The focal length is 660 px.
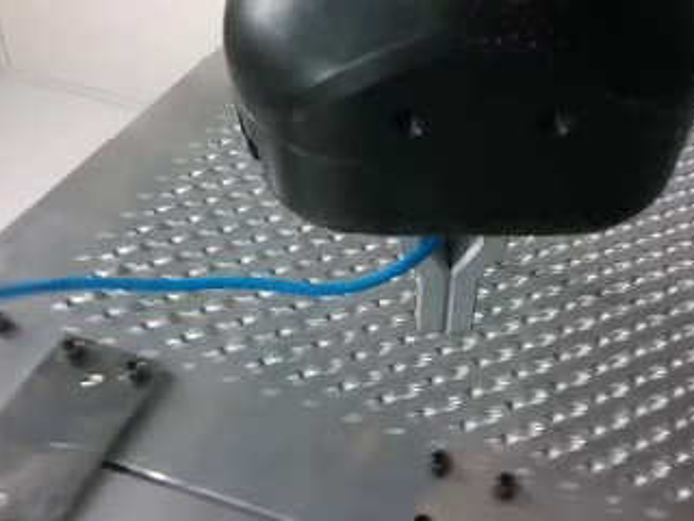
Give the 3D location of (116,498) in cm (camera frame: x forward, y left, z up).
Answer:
(26.2, 8.9, -9.2)

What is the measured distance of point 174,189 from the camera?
16.12 inches

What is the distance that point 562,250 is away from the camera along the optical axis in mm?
405

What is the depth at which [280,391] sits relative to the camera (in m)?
0.31

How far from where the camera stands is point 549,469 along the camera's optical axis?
288 millimetres

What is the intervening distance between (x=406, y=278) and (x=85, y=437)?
180 millimetres

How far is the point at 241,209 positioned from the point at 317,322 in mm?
100

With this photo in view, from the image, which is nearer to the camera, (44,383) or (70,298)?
(44,383)

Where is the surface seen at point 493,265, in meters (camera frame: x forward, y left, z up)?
(0.387, -0.087, -0.003)

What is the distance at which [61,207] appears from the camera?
38.6 cm

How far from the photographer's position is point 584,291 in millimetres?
377

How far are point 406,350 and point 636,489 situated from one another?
0.403 feet

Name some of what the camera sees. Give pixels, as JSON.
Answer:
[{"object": "blue cable", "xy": [198, 285]}]

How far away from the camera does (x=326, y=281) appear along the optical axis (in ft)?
1.19

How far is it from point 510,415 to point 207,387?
14.2 centimetres

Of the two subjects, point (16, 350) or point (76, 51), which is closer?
point (16, 350)

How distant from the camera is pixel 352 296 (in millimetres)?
358

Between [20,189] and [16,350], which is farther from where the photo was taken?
[20,189]
